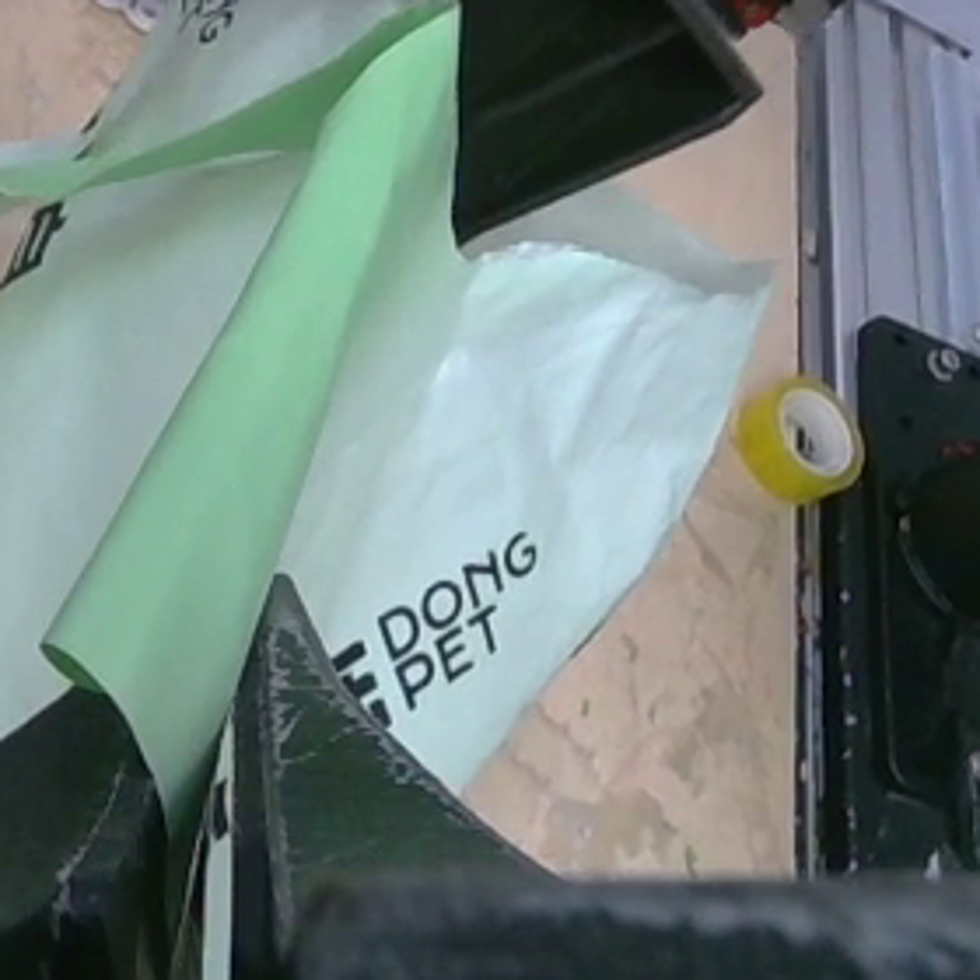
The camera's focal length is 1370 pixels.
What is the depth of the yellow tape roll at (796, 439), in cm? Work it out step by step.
Actual size ≈ 4.6 cm
Opposite edges: (771, 389), (825, 498)
Apparent size = √((825 - 771)² + (498 - 389)²) = 122 px
Depth = focal length · actual size / apparent size = 1370 · 4.6 / 122 = 51.7 cm
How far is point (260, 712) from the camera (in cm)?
10.3
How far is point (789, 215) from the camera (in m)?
0.598
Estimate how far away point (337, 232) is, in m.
0.135
